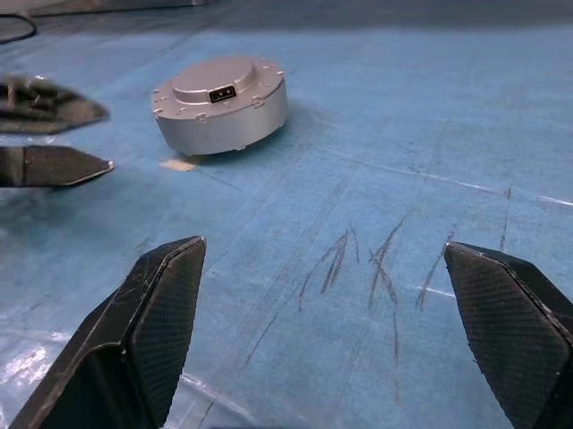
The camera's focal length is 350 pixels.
Query: Give me the depth of the spot at pixel (357, 361). I need it in cm. A rough figure will do.
Result: 12 cm
Query: Give me the depth of the lid at pixel (223, 81). I need it in cm. A rough figure will do.
Result: 22 cm
Query: Give me the depth of the spot at pixel (372, 62). I need it in cm. A rough figure will do.
Result: 32 cm
Query: Give me the depth of the small tan scrap at pixel (183, 164). I need it in cm. A rough figure will do.
Result: 24 cm
